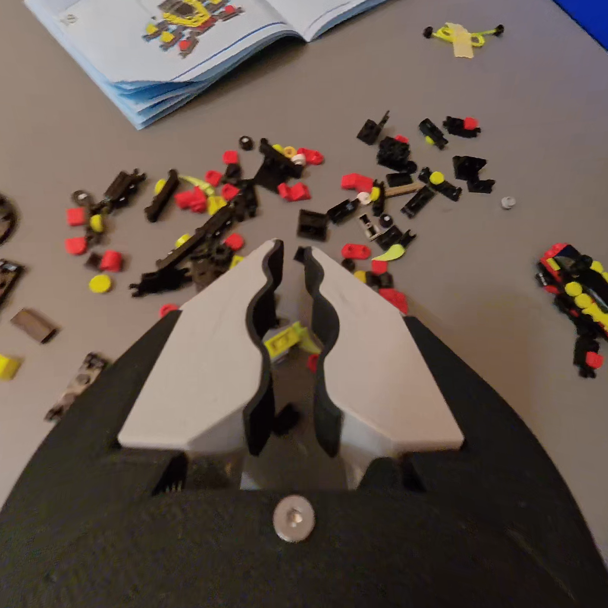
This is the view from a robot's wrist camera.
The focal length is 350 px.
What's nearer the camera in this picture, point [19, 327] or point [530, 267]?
point [19, 327]
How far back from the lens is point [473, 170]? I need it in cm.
21.9 centimetres
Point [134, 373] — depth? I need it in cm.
7.8 centimetres
